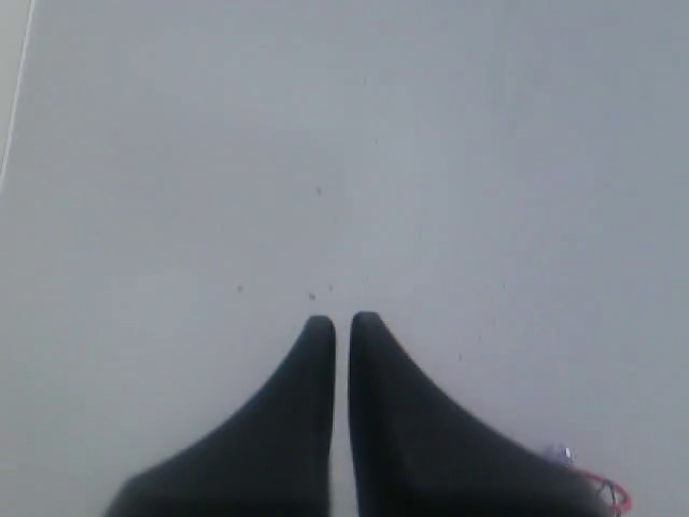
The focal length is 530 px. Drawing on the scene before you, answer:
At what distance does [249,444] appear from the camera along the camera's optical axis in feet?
0.21

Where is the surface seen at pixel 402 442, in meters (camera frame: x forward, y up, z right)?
(0.067, -0.026, 0.007)

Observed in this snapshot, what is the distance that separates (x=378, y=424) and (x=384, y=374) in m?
0.01

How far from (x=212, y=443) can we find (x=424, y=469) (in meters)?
0.03

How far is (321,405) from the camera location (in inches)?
3.13

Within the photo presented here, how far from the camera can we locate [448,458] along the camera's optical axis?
6.2 cm

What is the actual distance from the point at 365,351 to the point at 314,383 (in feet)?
0.05

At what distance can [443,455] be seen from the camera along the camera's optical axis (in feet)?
0.21

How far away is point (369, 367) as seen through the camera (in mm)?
92

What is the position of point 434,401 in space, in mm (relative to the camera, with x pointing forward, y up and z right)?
(80, -25, 14)

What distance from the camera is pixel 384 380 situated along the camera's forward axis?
8.6 centimetres

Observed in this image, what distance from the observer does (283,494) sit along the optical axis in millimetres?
52

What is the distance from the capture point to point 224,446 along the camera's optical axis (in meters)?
0.07

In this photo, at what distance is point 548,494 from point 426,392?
31mm

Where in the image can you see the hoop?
[606, 491]
